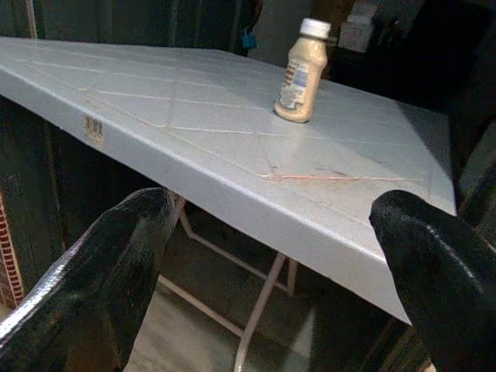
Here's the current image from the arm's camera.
[request] I'm curious how wide the beige bottle is. Answer in a sentence.
[reply] The beige bottle has a width of 0.048 m.
[request] Estimate depth: the beige bottle. Answer in a sentence.
[reply] By my estimate, the beige bottle is 0.428 m from the camera.
[request] What's the overall length of the beige bottle? Answer in a sentence.
[reply] The longest side of the beige bottle is approximately 0.135 m.
